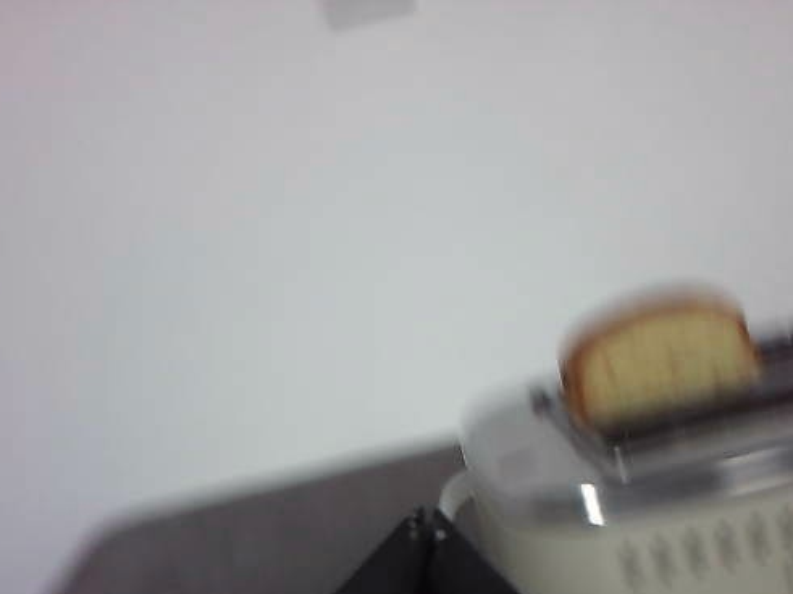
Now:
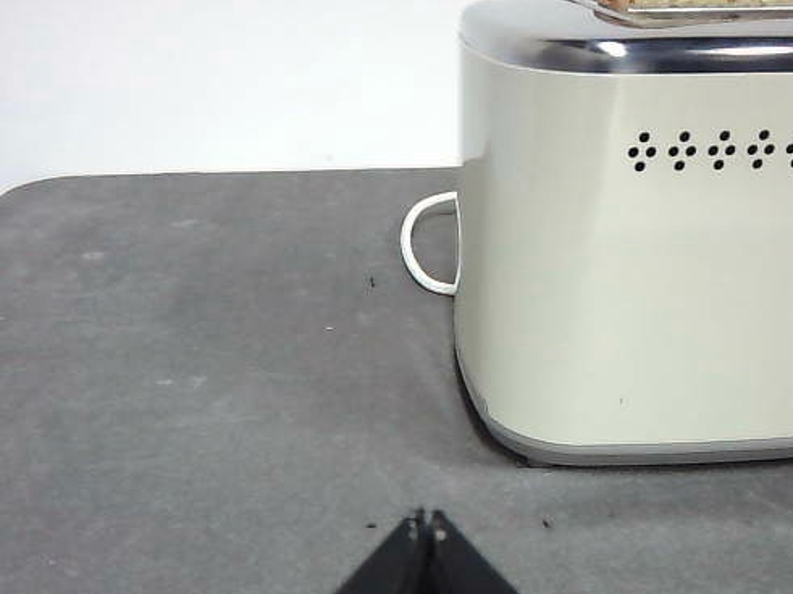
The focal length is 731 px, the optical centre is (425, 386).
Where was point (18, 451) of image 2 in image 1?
out of view
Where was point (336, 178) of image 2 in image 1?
[375, 474]
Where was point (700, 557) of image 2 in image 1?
out of view
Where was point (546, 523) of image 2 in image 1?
out of view
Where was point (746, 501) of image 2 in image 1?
out of view
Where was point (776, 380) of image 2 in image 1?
out of view
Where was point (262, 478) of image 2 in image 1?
out of view
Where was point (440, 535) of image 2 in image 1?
on the gripper
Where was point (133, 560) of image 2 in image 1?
out of view
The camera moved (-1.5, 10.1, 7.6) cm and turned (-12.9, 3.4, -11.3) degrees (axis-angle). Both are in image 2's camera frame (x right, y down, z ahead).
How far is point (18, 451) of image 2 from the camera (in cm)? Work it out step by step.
Same point in image 1: out of view, so can't triangulate
Estimated depth ≈ 35.0 cm
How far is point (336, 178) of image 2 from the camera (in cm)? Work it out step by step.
Same point in image 1: (375, 474)
Lens distortion: small
Corrected for the turn = (375, 474) rotated by (12.9, -3.4, 11.3) degrees = (331, 294)
Shift in y = 294 − 178 = 116 px
Pixels from centre = 294 − 386 = -92 px
Depth = (focal length × move down − pixels from centre × move ahead) / shift = (731 × 10.1 − (-92) × 7.6) / 116 = (7383.1 − (-699.2)) / 116 = 8082.3 / 116 = 69.7 cm
